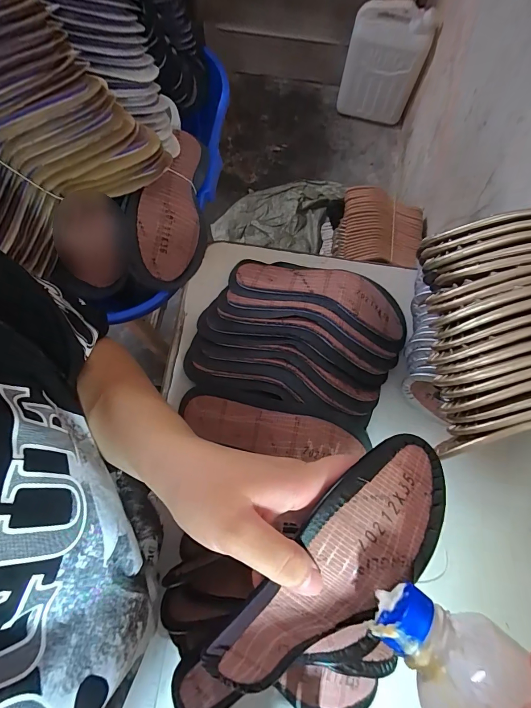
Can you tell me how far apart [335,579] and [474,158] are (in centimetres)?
94.9

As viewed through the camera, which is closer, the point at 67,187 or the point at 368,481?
the point at 368,481

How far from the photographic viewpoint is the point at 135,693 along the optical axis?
369mm

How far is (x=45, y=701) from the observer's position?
17.6 centimetres

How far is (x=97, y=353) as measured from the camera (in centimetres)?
33.1

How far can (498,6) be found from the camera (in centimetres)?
71.6

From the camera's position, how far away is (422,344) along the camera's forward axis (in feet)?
1.314

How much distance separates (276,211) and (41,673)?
136.7cm

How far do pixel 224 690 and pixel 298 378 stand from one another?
29.2 centimetres

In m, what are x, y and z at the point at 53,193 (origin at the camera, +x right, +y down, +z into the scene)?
(-0.223, -0.169, 0.370)

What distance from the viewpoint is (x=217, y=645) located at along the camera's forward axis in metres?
0.233

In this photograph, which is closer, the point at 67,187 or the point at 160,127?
the point at 67,187

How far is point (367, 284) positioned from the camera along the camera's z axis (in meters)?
0.450

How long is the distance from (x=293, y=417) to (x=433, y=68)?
44.19 inches

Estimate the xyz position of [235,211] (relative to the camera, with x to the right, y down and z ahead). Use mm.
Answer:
(-115, -546, 1358)

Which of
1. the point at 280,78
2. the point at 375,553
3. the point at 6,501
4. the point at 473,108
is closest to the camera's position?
the point at 6,501

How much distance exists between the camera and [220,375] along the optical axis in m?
0.418

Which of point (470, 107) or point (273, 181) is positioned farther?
point (273, 181)

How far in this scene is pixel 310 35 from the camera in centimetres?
121.9

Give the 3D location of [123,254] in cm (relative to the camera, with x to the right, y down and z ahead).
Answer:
(-17.7, -12.3, 43.7)

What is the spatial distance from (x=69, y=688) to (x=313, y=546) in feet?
0.510

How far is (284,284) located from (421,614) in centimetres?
34.7

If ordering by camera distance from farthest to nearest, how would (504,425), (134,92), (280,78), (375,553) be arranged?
(280,78), (134,92), (504,425), (375,553)
